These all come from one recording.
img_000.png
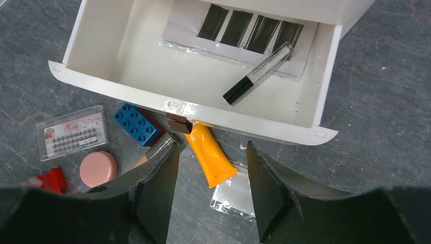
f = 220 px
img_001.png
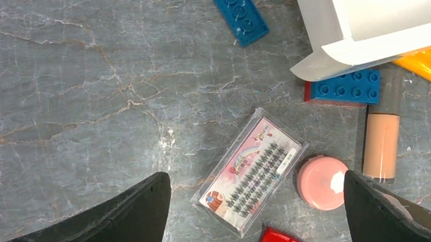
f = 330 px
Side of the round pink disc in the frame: right.
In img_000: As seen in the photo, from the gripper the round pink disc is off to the left.
